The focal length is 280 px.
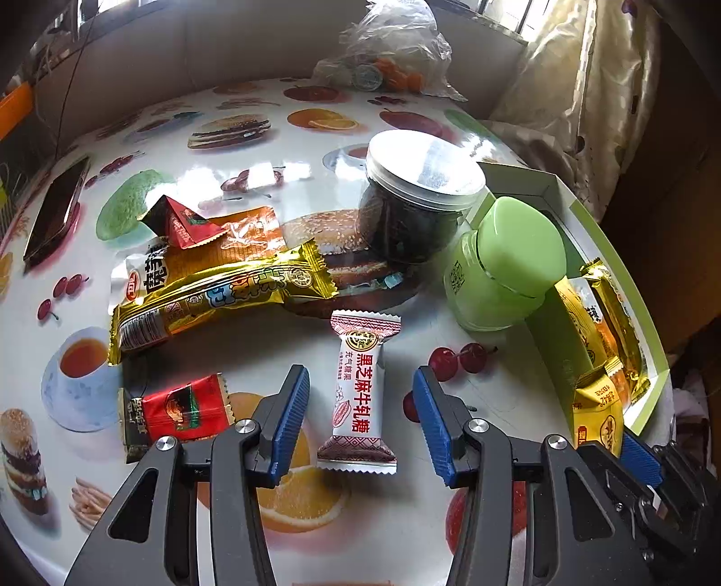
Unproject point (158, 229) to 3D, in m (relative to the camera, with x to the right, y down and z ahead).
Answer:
(-0.121, -0.044, 0.132)

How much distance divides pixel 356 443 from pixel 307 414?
0.030 meters

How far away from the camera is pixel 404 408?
0.422ft

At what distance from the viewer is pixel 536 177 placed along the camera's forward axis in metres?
0.222

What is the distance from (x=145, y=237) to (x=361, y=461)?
198 mm

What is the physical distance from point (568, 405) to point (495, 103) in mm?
728

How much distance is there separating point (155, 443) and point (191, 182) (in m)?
0.206

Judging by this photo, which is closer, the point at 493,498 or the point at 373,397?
the point at 493,498

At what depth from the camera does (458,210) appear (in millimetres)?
132

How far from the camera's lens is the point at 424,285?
0.167m

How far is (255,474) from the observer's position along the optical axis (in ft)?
0.206

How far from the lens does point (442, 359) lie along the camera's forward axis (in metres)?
0.144

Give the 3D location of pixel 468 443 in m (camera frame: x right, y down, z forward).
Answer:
(0.034, 0.043, 0.073)

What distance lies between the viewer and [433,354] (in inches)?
5.68

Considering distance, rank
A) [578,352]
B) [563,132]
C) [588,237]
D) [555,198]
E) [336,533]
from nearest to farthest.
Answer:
[336,533]
[578,352]
[588,237]
[555,198]
[563,132]

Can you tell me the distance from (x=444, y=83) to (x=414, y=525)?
1.664 ft

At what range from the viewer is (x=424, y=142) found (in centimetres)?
14.6

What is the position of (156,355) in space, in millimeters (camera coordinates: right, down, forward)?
(-109, 28, 118)

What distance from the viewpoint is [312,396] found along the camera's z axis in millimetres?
125

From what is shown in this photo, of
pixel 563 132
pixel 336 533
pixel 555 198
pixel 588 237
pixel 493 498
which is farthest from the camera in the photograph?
pixel 563 132

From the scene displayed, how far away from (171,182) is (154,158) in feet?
0.231

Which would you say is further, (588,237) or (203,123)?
(203,123)

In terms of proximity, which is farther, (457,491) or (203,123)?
(203,123)
